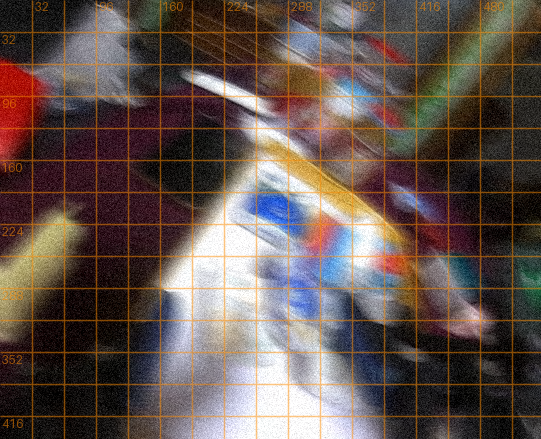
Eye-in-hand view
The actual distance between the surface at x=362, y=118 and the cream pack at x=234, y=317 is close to 13.9 inches.
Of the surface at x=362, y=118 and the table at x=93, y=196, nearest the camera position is the table at x=93, y=196.
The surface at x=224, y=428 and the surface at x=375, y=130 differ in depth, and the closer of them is the surface at x=224, y=428.
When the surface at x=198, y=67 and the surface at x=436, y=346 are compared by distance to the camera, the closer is the surface at x=436, y=346.
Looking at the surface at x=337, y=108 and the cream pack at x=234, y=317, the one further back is the surface at x=337, y=108.
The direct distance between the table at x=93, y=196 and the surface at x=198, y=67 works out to 41.2 inches.
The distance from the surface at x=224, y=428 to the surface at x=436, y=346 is 6.7 inches.
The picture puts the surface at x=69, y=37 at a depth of 20.9 inches.
